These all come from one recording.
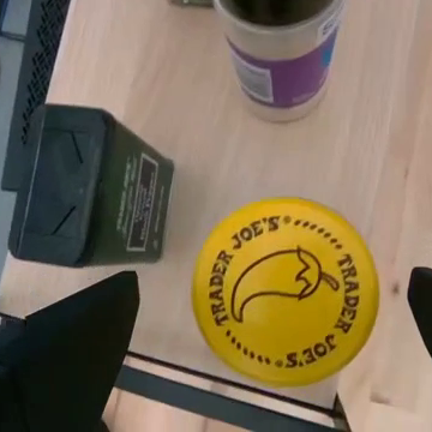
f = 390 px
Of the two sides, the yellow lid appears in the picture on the right.
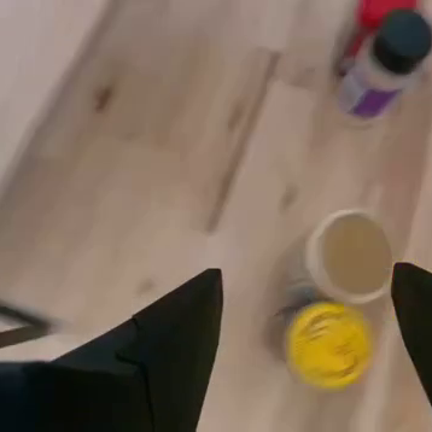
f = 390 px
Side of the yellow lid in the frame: right.
